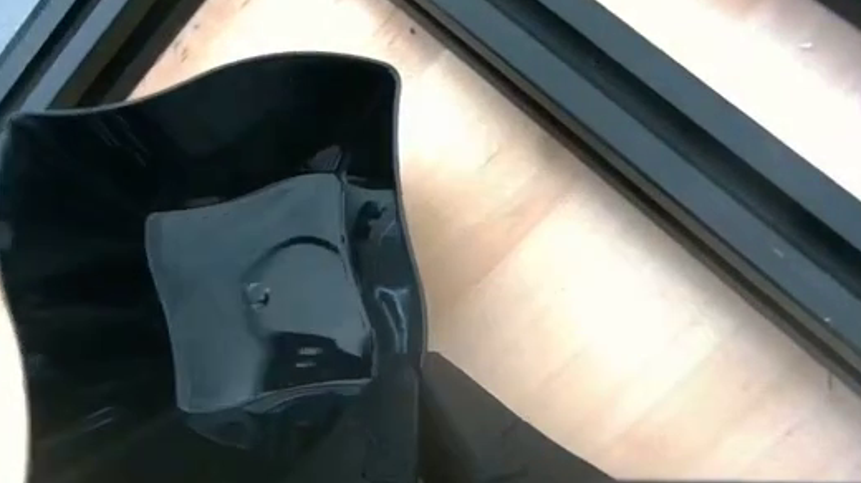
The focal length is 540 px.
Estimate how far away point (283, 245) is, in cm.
14.0
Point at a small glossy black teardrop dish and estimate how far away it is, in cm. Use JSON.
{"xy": [206, 258], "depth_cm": 14.3}
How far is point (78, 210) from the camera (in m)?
0.13
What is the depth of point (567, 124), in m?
0.11
